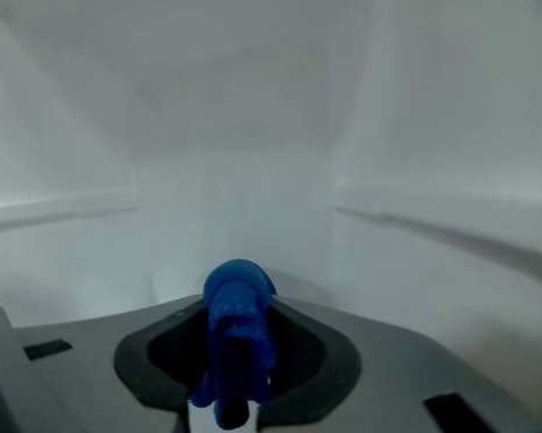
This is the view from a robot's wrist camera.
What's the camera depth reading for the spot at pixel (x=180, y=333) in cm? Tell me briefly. Close to 6.3cm.
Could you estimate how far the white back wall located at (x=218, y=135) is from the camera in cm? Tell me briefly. About 14.4cm from the camera.
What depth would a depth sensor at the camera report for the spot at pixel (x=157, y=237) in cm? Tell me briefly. 16.5cm, roughly.
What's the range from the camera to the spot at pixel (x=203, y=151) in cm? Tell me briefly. Approximately 14.7cm.
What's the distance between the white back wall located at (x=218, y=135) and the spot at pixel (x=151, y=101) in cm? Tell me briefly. Straight line: 9.0cm.
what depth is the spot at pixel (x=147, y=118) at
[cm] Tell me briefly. 13.9cm or so.
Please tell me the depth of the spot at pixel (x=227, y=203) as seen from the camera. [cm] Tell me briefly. Somewhere near 15.5cm.
